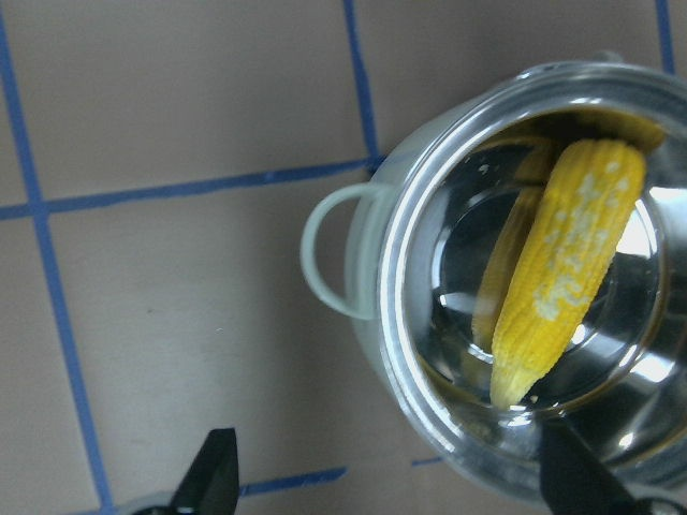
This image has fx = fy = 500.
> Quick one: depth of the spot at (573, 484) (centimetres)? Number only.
12.4
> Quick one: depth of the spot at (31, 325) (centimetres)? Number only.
36.6
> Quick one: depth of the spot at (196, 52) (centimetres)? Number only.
35.8
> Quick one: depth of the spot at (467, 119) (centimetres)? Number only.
24.8
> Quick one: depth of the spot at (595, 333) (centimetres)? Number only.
35.5
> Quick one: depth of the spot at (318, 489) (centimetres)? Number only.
39.5
